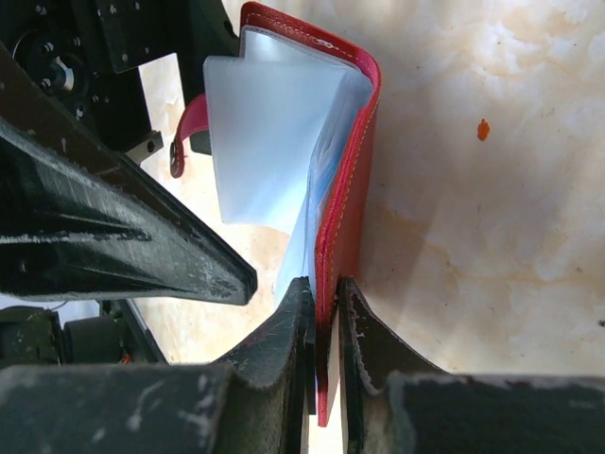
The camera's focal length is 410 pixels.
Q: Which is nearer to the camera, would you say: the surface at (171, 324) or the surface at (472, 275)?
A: The surface at (472, 275), it seems.
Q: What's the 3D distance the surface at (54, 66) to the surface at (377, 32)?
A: roughly 0.129 m
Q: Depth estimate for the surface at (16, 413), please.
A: Maybe 0.034 m.
